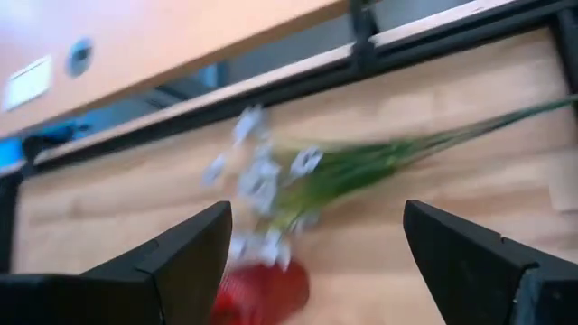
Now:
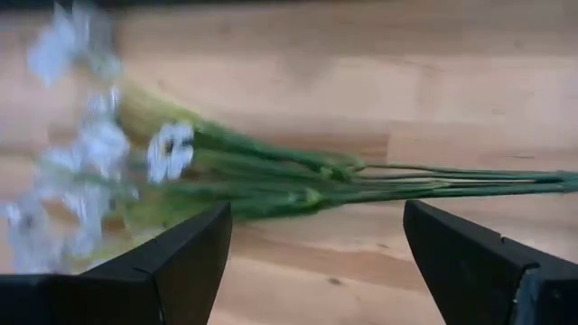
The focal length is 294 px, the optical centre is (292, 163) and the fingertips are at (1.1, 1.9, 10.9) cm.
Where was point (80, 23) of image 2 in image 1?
[255, 114]
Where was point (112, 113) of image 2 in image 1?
[269, 154]
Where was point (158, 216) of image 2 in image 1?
[298, 199]
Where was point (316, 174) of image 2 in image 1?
[389, 150]
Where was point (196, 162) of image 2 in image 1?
[323, 164]
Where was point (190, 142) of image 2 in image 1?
[318, 151]
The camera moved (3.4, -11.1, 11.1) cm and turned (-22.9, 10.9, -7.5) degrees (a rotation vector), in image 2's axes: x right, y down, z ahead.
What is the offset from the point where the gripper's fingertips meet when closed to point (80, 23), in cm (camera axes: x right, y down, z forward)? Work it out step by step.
In image 1: (255, 114)
Lens distortion: small
Corrected for the turn = (255, 114) rotated by (22.9, -10.9, 7.5) degrees = (201, -39)
Disparity in x = 201 - 80 = 121 px
Pixels from centre = 201 - 292 = -91 px
Depth = (focal length * move right - pixels from centre * move ahead) / disparity = (294 * 3.4 - (-91) * 11.1) / 121 = (999.6 - (-1010.1)) / 121 = 2009.7 / 121 = 16.6 cm
Right of the camera ~ -12.1 cm
Down from the camera ~ -8.0 cm
From the fingertips = (right, down, depth) - fingertips = (-12.1, -8.0, 16.6) - (1.1, 1.9, 10.9) = (-13.2, -9.9, 5.7) cm
Is that point where the fingertips would close? no
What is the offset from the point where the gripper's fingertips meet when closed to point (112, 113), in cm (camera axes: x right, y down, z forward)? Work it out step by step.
In image 1: (269, 154)
Lens distortion: small
Corrected for the turn = (269, 154) rotated by (22.9, -10.9, 7.5) degrees = (215, 18)
Disparity in x = 215 - 112 = 103 px
Pixels from centre = 215 - 292 = -77 px
Depth = (focal length * move right - pixels from centre * move ahead) / disparity = (294 * 3.4 - (-77) * 11.1) / 103 = (999.6 - (-854.7)) / 103 = 1854.3 / 103 = 18.0 cm
Right of the camera = (x - centre x) * depth / focal length = (112 - 292) * 18.0 / 294 = -11.0 cm
Down from the camera = (y - centre y) * depth / focal length = (113 - 163) * 18.0 / 294 = -3.1 cm
From the fingertips = (right, down, depth) - fingertips = (-11.0, -3.1, 18.0) - (1.1, 1.9, 10.9) = (-12.1, -5.0, 7.1) cm
Is that point where the fingertips would close? no
